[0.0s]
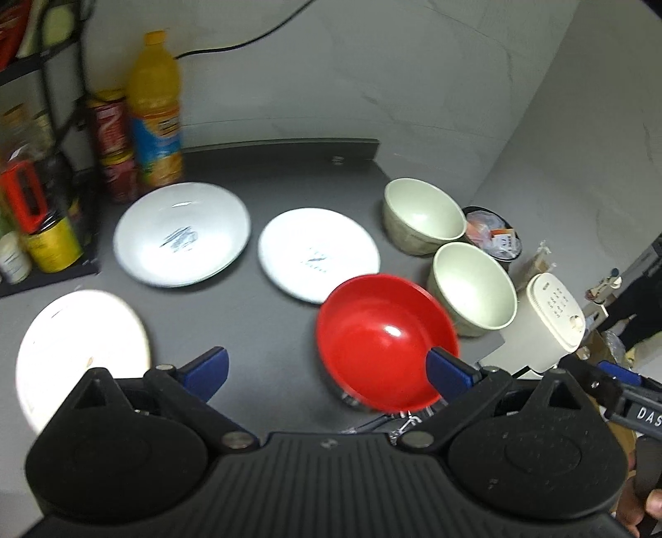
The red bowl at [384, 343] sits three hundred seventy-four millimetres from the camera.
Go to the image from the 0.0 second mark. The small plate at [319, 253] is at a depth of four hundred fifty-five millimetres.
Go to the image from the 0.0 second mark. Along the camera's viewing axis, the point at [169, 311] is three hundred forty-eight millimetres out.
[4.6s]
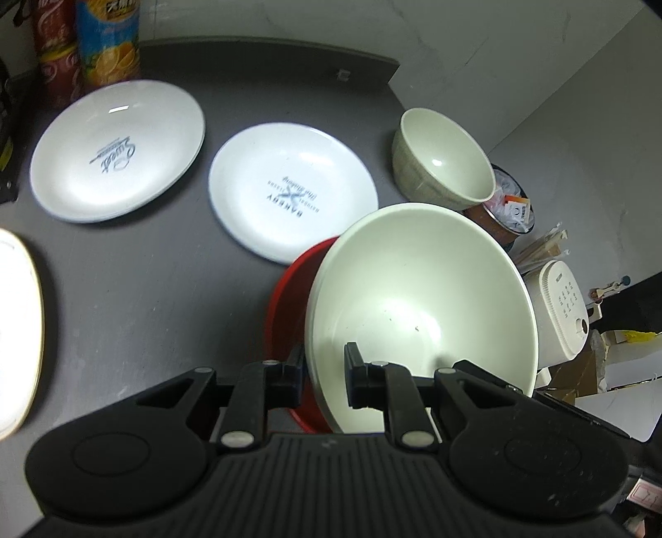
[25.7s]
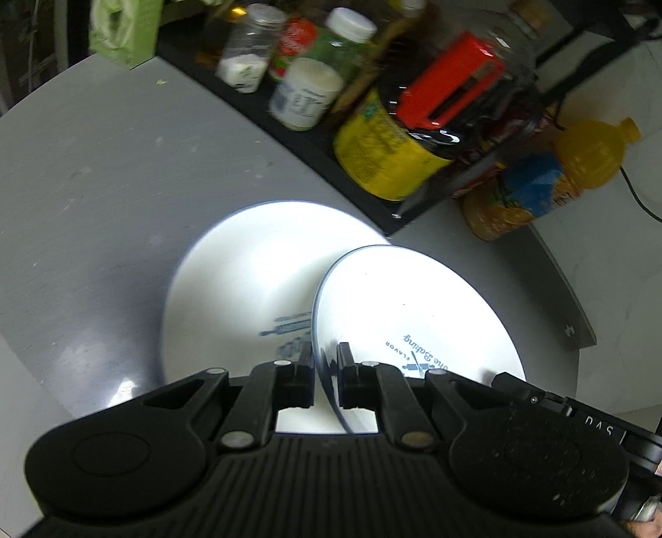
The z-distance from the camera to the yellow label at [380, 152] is two hundred thirty-seven millimetres.
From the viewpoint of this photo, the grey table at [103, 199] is one hundred eighty-five millimetres away.
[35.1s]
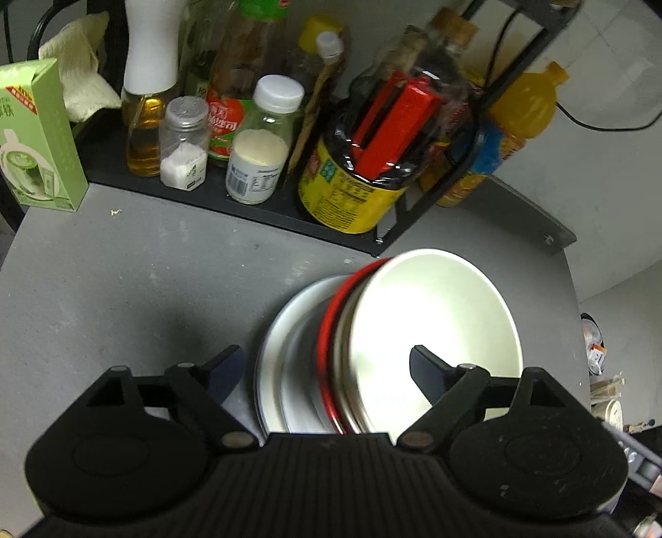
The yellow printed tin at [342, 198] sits two hundred seventy millimetres from the camera.
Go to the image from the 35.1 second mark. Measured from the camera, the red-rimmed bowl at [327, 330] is one hundred seventy-three millimetres away.
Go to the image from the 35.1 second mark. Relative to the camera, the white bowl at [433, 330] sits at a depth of two hundred thirteen millimetres.
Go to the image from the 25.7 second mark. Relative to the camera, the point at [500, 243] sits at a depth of four hundred twenty-eight millimetres.
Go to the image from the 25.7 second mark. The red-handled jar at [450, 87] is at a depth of one hundred seventy-one millimetres.
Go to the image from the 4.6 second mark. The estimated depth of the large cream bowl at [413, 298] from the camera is two hundred eleven millimetres.
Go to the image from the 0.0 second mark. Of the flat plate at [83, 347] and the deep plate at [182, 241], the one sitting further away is the deep plate.
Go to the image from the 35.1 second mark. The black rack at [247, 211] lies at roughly two hundred eighty-nine millimetres from the camera.
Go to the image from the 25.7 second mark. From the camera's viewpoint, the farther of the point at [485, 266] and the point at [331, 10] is the point at [485, 266].
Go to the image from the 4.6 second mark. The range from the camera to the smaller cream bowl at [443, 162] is three hundred ninety-seven millimetres.
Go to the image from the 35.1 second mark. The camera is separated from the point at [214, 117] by two hundred forty-eight millimetres.
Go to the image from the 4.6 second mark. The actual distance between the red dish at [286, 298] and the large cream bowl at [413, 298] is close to eighty-nine millimetres.
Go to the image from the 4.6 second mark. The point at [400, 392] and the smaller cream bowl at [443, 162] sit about three hundred ninety-eight millimetres from each other.
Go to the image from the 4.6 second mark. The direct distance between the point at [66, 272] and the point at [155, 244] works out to ninety-five millimetres.
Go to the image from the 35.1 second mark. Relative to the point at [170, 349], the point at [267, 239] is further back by seventy-nine millimetres.
